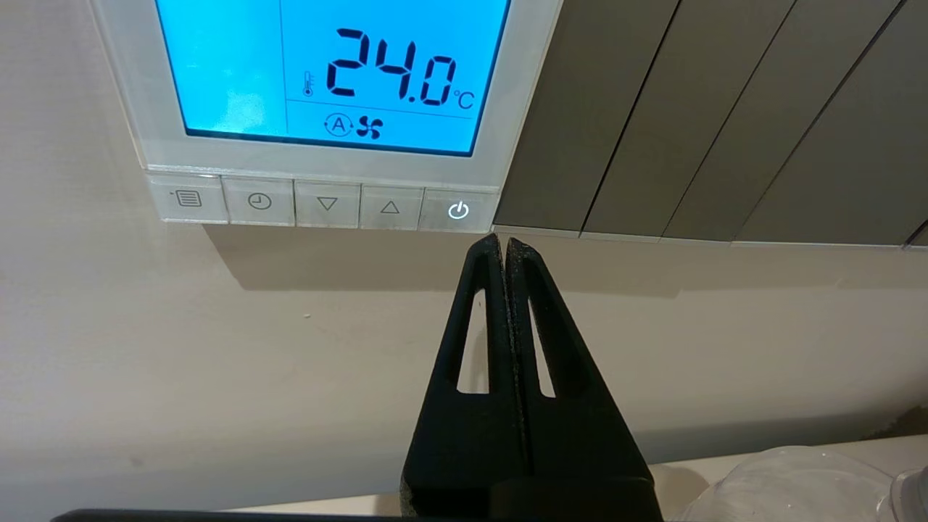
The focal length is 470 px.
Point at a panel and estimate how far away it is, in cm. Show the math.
Position in the image: (145, 109)
Edge pixels: (127, 116), (525, 116)
Span in the image = 525 - 127 = 398 px
True span ≈ 8.9 cm
Distance = focal length × true span / span in the image = 470 × 8.9 / 398 = 10.5 cm
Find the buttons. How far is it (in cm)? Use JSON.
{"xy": [326, 204], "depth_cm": 12.3}
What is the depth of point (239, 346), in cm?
18.4
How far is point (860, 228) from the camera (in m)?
0.17
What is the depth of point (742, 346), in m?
0.25
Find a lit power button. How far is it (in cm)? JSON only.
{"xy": [458, 212], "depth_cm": 13.2}
